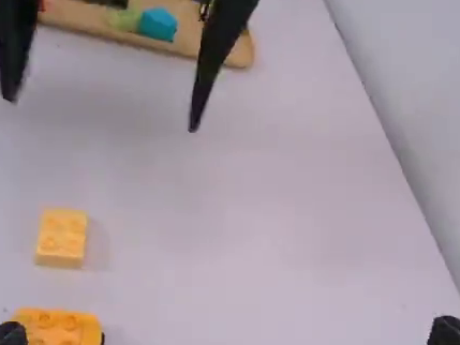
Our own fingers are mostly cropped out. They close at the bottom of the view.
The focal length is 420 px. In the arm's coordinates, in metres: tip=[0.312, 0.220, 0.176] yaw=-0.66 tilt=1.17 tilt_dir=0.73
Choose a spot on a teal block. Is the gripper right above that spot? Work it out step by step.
Teal block: pixel (158, 26)
Going straight down, the gripper lands: below the picture
Error right in the picture ≈ -0.013 m
Error up in the picture ≈ 0.408 m
Picture right, in the arm's axes = (cos(yaw), sin(yaw)) = (cos(-0.66), sin(-0.66)) = (0.790, -0.613)
Picture up, in the arm's axes = (-sin(yaw), cos(yaw)) = (0.613, 0.790)
Move = error right * picture right + error up * picture up = -0.013 * (0.790, -0.613) + 0.408 * (0.613, 0.790) = (0.240, 0.330) m
Goal = tip + move = (0.312, 0.220) + (0.240, 0.330) = (0.552, 0.550) m
Length of the move = sqrt(0.240^2 + 0.330^2) = 0.408 m
Lined up (within 0.02 m)? 0.408 >= 0.02, so no
